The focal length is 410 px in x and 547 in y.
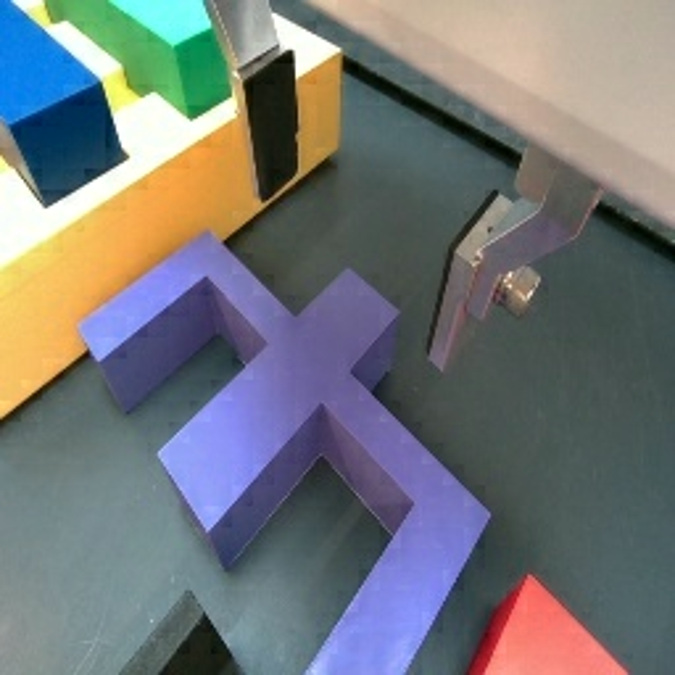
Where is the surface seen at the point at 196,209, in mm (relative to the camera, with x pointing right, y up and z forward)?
(-69, 49, 212)

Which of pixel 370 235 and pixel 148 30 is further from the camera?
pixel 370 235

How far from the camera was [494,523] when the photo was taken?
0.164 meters

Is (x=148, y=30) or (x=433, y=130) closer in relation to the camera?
(x=148, y=30)

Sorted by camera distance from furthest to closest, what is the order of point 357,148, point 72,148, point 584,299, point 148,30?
point 357,148 > point 584,299 > point 148,30 > point 72,148

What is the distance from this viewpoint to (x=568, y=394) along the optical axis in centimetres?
19.4

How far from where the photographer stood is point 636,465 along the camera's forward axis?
6.96 inches

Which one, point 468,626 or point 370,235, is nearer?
point 468,626

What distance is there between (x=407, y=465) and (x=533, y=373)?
0.095m

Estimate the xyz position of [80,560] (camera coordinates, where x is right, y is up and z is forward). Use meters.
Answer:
(-0.095, -0.064, 0.154)

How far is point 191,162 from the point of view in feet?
0.649

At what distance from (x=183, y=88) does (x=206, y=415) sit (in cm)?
12.4

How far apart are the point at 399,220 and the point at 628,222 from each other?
143 mm

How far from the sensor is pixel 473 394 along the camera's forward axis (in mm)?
194

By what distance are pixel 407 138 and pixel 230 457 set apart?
0.753 feet

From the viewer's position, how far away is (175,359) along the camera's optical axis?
194mm

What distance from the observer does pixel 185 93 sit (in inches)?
7.83

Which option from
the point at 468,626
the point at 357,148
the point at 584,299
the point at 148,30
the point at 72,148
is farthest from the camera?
the point at 357,148

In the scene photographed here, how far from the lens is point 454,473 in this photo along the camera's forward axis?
174 millimetres

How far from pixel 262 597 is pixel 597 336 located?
18.9cm

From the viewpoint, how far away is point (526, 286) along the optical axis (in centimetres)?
11.8

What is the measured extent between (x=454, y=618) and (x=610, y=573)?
63 millimetres

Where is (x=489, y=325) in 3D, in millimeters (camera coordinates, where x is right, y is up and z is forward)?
(83, 4, 214)
